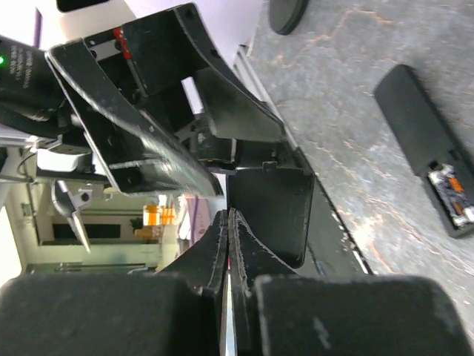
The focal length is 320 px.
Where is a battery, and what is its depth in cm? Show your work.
Position in the image: (463, 211)
Edges: (439, 171), (469, 222)
Size in pixels = sqrt((469 - 439)^2 + (222 - 171)^2) = 59 px
True size: about 4.1 cm
Distance = focal length * true size / size in pixels = 320 * 4.1 / 59 = 22.2 cm
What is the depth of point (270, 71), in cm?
54.8
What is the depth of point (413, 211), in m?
0.268
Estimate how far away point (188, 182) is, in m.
0.188
